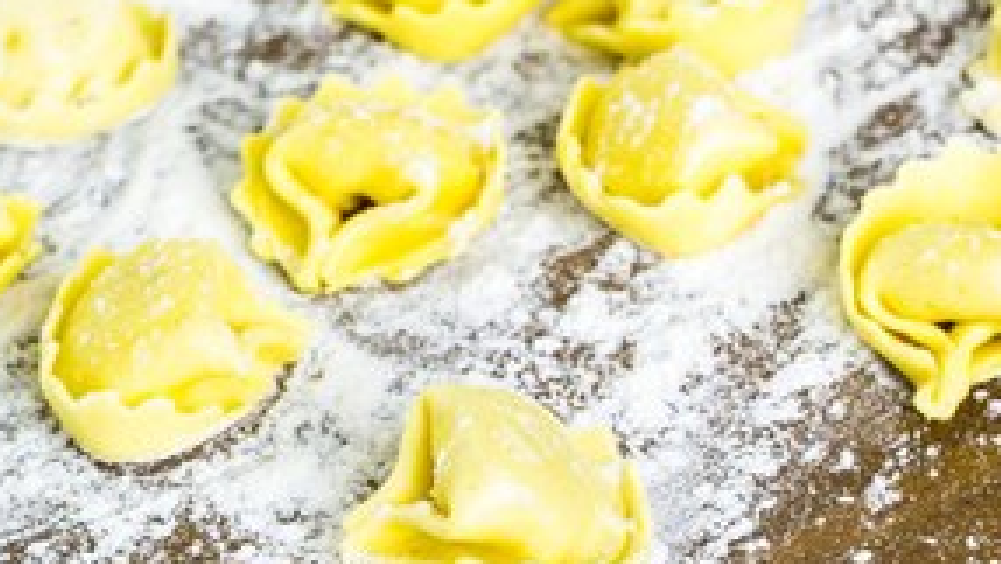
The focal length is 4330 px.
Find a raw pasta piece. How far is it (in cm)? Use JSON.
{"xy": [502, 506], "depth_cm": 39.0}
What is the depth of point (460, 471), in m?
0.393
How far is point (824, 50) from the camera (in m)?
0.442
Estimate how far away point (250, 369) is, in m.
0.411
